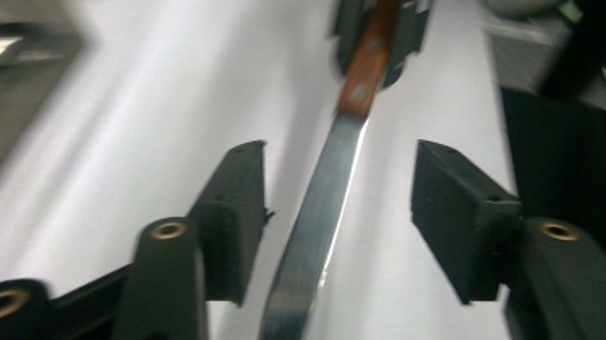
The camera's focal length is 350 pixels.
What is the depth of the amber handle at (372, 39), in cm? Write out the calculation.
Actual size ~ 1.4 cm
Opposite edges: (361, 35), (392, 46)
Apparent size = sqrt((392 - 361)**2 + (46 - 35)**2) = 33 px
Distance = focal length * actual size / apparent size = 350 * 1.4 / 33 = 14.8 cm
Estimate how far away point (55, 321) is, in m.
0.055
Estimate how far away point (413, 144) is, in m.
0.201
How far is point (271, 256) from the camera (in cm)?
16.4
